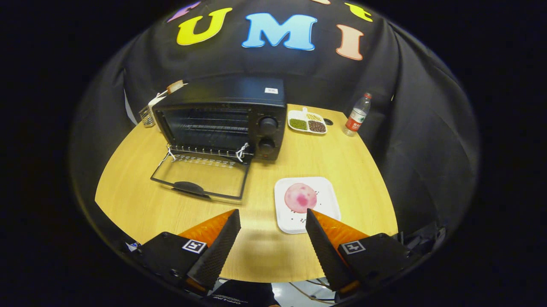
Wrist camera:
If I'm looking through this camera, how far away is the white square plate @ x=327, y=187? 34.0 centimetres
which is nearer, the round pink bun @ x=300, y=197 or the spot at x=216, y=68 The round pink bun @ x=300, y=197
camera to the spot at x=238, y=208 longer than camera to the spot at x=232, y=177? No
depth of the spot at x=316, y=142 relative to the spot at x=234, y=136, how much more 8.7 centimetres
Can you see whether the spot at x=272, y=148 or the spot at x=261, y=59 is farther from the camera? The spot at x=261, y=59
